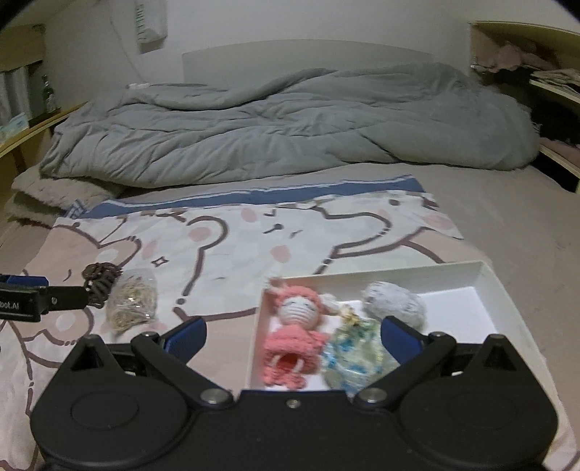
* **further back: the spot at pixel [381, 26] or the spot at pixel [156, 294]:** The spot at pixel [381, 26].
* **the spot at pixel [451, 211] camera distance:** 530 millimetres.
* **dist the spot at pixel [138, 324] to the spot at pixel [331, 315]:** 276 millimetres.
* **the spot at pixel [331, 315] depth estimate:** 343 millimetres.
* **depth at the spot at pixel [138, 324]:** 335 millimetres.
* **spatial distance the spot at pixel [381, 26] to the spot at pixel [451, 211]:** 982 millimetres.
* **measured depth of the spot at pixel [326, 133]:** 704 millimetres.
